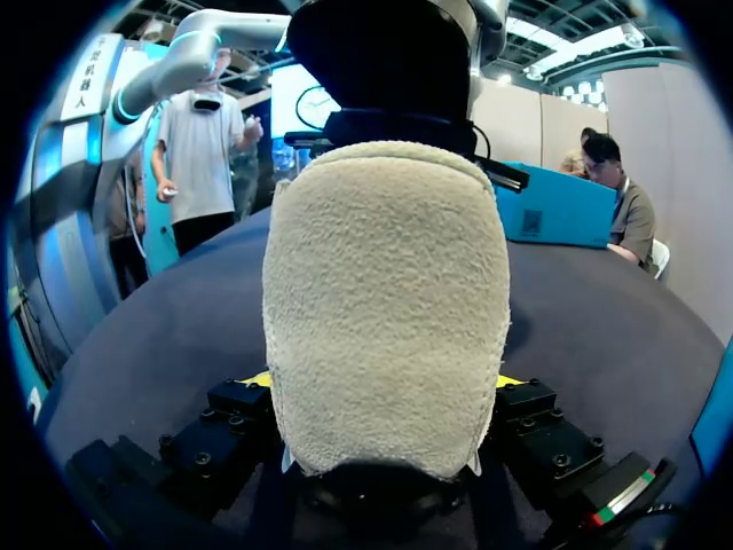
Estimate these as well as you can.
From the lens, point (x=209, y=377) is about 13.0 cm away.
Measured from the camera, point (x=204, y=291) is 24.1 cm away.
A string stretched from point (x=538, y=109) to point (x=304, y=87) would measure 221.3 cm.
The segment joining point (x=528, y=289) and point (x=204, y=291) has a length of 38.4 cm.
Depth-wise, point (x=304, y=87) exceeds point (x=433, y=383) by 129.3 cm.
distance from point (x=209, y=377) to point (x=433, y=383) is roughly 16.4 cm
